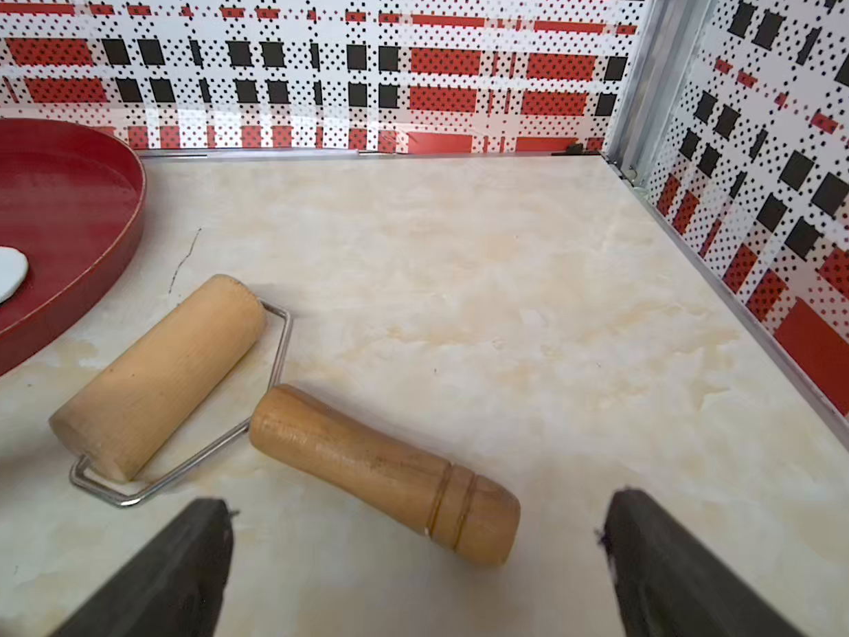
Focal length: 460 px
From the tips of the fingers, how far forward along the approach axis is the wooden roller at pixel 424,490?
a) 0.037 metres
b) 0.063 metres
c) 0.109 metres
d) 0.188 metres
b) 0.063 metres
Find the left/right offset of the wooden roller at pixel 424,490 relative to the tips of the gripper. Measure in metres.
0.004 metres right
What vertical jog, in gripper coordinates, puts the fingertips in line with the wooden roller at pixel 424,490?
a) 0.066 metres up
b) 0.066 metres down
b) 0.066 metres down
